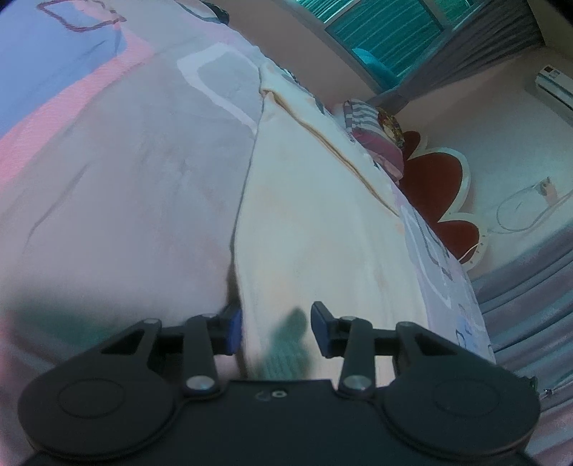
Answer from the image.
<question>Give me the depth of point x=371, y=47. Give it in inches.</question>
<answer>About 89.7 in.</answer>
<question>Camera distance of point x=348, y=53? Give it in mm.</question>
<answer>About 1654 mm.</answer>
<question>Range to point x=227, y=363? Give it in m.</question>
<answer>About 0.120 m.</answer>
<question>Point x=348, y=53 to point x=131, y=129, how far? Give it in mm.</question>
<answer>About 2146 mm.</answer>
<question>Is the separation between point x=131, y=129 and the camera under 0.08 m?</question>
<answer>Nope.</answer>
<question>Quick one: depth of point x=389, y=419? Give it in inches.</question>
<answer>About 1.8 in.</answer>
